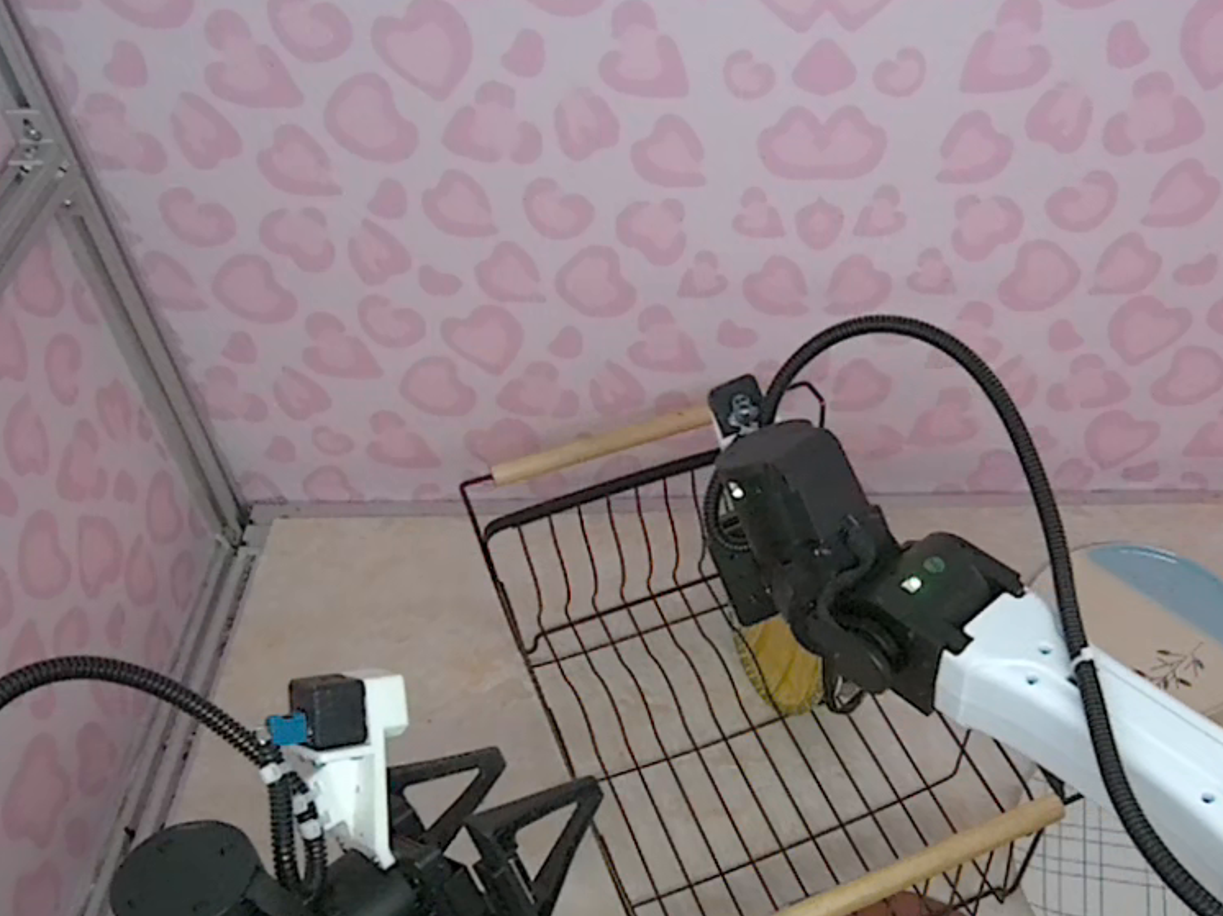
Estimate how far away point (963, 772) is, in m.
0.983
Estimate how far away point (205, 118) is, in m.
0.955
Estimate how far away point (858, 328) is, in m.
0.676
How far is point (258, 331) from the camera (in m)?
1.102
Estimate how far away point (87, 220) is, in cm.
98.0
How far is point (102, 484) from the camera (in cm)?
105.8
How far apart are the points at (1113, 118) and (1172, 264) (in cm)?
15.9
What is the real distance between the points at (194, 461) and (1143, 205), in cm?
90.1
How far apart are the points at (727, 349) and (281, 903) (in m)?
0.721
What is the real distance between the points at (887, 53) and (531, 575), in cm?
50.2
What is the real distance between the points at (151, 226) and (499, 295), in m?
0.286
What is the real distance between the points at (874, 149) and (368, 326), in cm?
47.6
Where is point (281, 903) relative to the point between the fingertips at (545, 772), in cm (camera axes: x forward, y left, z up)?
-12.7, 9.5, -4.1
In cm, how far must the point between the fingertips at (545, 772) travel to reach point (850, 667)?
17.8
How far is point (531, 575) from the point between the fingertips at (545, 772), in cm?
40.4
